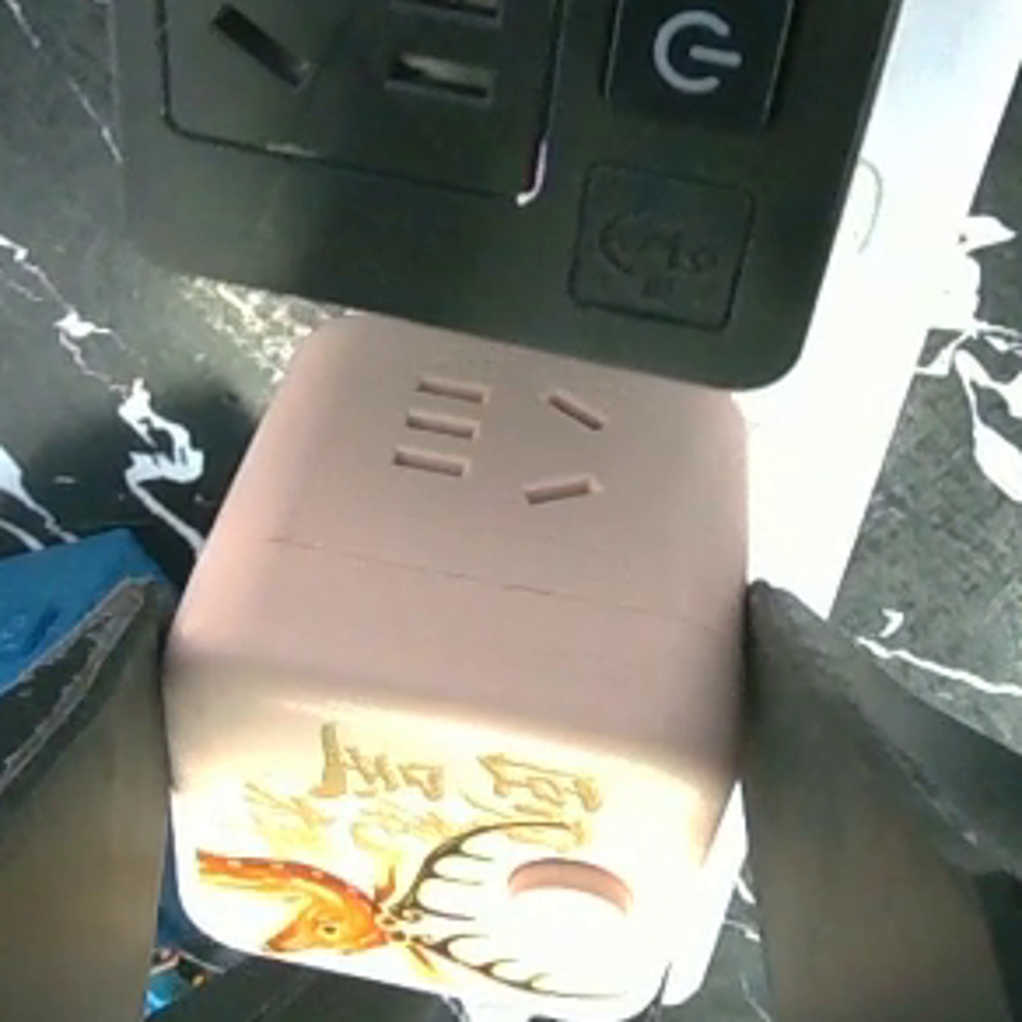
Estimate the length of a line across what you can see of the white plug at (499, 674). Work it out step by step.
Physical size ≈ 5.2 cm
Opposite edges: (185, 608), (736, 725)
Size in pixels = sqrt((736 - 185)^2 + (725 - 608)^2) = 563 px
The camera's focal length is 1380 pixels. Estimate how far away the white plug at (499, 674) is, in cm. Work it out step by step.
Depth = focal length * physical size / size in pixels = 1380 * 5.2 / 563 = 12.7 cm
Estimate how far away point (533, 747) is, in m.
0.12
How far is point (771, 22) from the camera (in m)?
0.09
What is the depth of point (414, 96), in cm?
10.4
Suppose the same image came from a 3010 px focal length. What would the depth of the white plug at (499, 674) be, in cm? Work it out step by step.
Depth = focal length * physical size / size in pixels = 3010 * 5.2 / 563 = 27.8 cm
